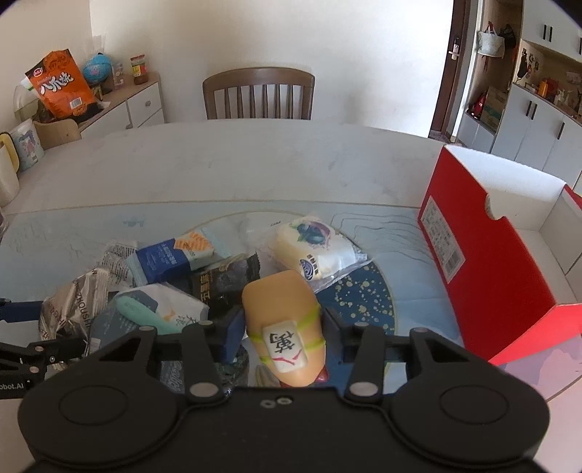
What's the range from the camera to the point at (x=218, y=91)?
0.934m.
I need the actual distance from the point at (x=218, y=91) to the point at (x=384, y=150), not the on-screen one.
0.799m.
Is it the case that the point at (x=192, y=92) is closer to the camera than the point at (x=172, y=223)?
No.
What's the depth of the point at (x=192, y=89) in this frame?
1.006m.
Tell me the distance from the viewpoint to the point at (x=370, y=330).
0.091m.
Between the point at (x=81, y=291) and the point at (x=384, y=150), which is at greater depth?
The point at (x=384, y=150).
